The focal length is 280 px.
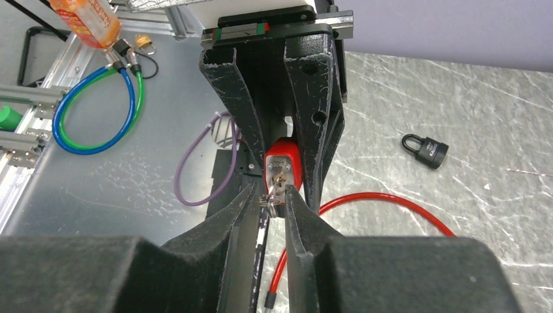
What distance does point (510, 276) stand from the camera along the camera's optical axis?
1.669 feet

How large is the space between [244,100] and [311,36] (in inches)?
1.99

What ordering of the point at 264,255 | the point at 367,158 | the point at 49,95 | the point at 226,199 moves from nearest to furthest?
the point at 264,255 < the point at 226,199 < the point at 367,158 < the point at 49,95

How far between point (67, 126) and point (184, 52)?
318mm

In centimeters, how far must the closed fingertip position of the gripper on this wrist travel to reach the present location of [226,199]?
43.0

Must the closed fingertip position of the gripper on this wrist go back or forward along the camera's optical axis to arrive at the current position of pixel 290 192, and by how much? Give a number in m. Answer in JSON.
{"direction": "back", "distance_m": 0.021}

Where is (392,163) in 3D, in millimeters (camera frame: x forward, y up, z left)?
(597, -17, -234)

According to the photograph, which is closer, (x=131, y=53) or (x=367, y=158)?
(x=367, y=158)

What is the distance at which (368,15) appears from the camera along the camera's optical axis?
0.651m

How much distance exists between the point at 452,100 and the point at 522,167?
203 millimetres

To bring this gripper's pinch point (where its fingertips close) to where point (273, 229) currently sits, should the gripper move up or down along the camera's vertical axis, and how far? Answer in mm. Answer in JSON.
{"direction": "down", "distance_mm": 125}

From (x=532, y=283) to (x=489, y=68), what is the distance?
1.619 feet

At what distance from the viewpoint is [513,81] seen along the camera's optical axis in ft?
2.241

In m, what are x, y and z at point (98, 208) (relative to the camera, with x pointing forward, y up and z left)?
(0.556, -0.107, 0.364)

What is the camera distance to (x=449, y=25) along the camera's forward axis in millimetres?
644

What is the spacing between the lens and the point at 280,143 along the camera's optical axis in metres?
0.175

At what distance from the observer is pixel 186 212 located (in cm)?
55.2

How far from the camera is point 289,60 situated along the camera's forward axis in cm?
12.9

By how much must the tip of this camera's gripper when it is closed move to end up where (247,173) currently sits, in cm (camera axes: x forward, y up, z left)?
(43.2, -1.9, 6.4)

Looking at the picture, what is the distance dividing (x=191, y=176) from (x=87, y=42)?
0.456 m

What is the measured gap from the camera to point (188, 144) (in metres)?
0.611

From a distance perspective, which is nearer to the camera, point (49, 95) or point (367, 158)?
point (367, 158)

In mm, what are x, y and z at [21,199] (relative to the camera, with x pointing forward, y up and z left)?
(567, -89, 528)

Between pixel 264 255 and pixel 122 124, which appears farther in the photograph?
pixel 122 124

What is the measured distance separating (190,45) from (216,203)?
426mm

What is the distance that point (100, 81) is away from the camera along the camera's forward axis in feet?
2.222

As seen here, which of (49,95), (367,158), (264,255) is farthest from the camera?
(49,95)
